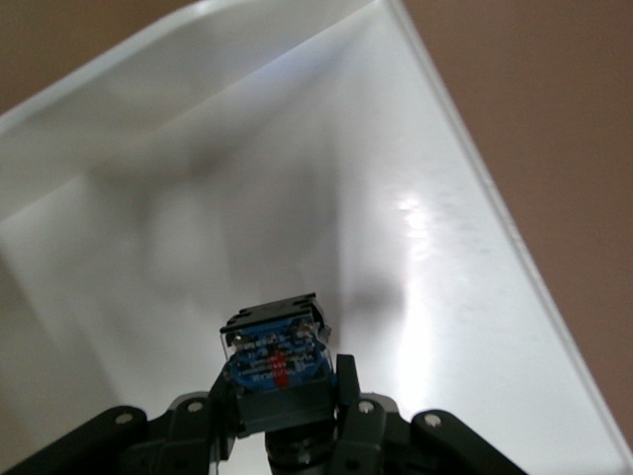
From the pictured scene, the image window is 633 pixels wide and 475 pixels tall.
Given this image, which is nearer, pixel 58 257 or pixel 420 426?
pixel 420 426

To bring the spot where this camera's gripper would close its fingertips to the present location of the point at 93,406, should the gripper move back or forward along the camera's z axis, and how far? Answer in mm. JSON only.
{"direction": "forward", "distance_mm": 30}

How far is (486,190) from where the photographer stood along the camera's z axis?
0.174 meters

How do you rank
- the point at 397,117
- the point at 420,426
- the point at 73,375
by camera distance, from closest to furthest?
the point at 420,426 < the point at 397,117 < the point at 73,375

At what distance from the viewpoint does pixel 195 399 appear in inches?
4.76

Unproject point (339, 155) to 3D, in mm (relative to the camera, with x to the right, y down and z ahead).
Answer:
(9, -38, 174)

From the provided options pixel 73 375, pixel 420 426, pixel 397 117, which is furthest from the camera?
pixel 73 375

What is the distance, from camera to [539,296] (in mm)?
177

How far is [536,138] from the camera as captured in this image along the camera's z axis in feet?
0.565

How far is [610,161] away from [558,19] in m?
0.068

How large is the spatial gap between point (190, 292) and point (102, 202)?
0.200ft

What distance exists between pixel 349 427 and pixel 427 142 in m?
0.123

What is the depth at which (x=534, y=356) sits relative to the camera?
17.8 cm

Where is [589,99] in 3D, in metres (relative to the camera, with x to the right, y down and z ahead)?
(0.121, -0.062, 0.170)

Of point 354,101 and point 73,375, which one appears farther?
point 73,375

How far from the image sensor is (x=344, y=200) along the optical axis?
17.6 cm

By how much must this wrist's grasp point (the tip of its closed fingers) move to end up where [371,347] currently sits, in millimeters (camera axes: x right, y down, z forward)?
(36, -8, 18)

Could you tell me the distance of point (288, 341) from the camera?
0.443 ft

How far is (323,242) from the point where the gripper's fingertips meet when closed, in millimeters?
61

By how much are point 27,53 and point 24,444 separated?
19.9 centimetres

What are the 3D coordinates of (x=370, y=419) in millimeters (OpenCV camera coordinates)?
(15, 52, 111)

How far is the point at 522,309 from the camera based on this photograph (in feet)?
0.580

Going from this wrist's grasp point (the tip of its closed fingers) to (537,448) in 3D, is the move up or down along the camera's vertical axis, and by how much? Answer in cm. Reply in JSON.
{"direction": "down", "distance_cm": 4.1}

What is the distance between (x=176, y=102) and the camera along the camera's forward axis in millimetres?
165

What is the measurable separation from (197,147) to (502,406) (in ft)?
0.620

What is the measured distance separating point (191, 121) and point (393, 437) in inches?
6.05
